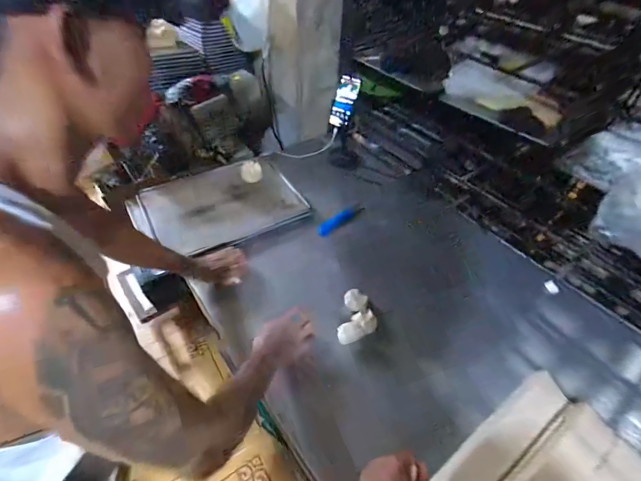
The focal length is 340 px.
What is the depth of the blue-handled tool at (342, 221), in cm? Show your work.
Opposite edges: (318, 234), (363, 207)
True size across the view ≈ 16.8 cm
Size in the image = √((363 − 318)² + (234 − 207)²) = 52 px
Depth = focal length × true size ÷ size in the image = 340 × 16.8 ÷ 52 = 109.8 cm
